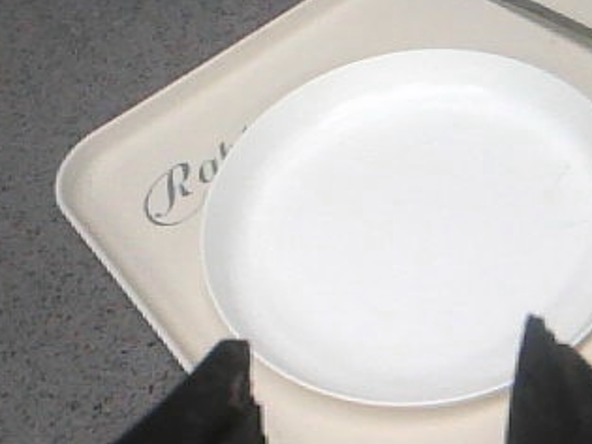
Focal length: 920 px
Input: Who's closer to the camera, the spot at column 467, row 320 or the spot at column 591, row 429?
Output: The spot at column 591, row 429.
Input: What is the direct line distance between the spot at column 128, row 10 and the spot at column 534, row 362 (cm)?
Output: 46.0 cm.
Input: What's the depth of the spot at column 70, row 213 in this frame (cm)?
Output: 43.3 cm.
Input: In the actual world, the spot at column 209, row 279 is how far from the spot at column 183, row 309 (cm)?
Output: 2.6 cm.
Input: For the log: distance between the spot at column 70, row 213 and the spot at column 591, row 429 (cm)?
Output: 36.5 cm.
